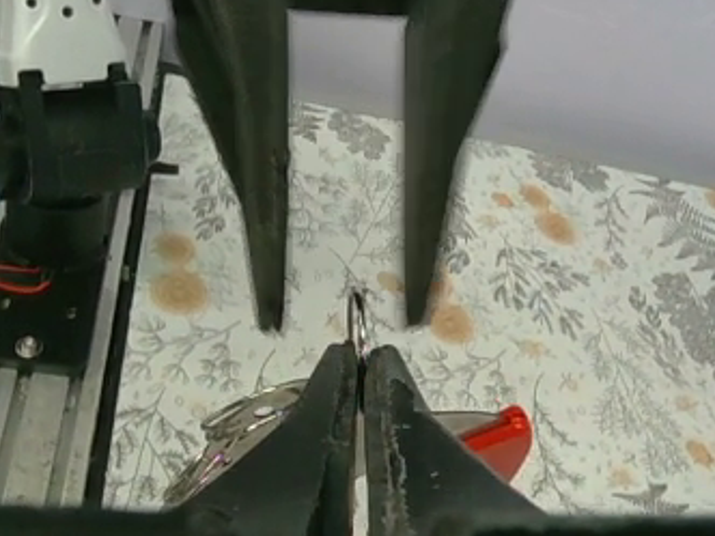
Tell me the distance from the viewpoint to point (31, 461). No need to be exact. 0.47 meters
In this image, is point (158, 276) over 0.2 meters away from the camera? yes
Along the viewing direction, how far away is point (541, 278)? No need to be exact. 0.71 meters
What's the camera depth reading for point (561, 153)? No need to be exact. 0.93 meters
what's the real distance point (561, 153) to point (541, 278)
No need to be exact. 0.27 meters
